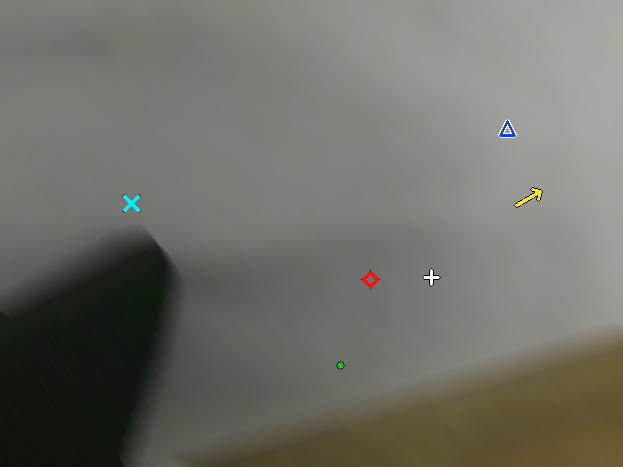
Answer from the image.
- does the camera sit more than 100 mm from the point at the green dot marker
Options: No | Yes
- Yes
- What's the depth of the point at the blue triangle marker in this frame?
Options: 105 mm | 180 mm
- 180 mm
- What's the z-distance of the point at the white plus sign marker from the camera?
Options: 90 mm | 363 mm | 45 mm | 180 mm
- 180 mm
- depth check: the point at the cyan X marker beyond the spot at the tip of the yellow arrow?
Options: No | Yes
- No
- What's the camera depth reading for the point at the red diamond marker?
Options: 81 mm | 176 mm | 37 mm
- 176 mm
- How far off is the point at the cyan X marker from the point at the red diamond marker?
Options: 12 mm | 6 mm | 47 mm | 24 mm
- 47 mm
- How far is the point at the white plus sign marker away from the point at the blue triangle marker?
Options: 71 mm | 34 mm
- 34 mm
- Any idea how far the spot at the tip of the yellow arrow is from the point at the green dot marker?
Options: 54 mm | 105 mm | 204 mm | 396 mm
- 54 mm
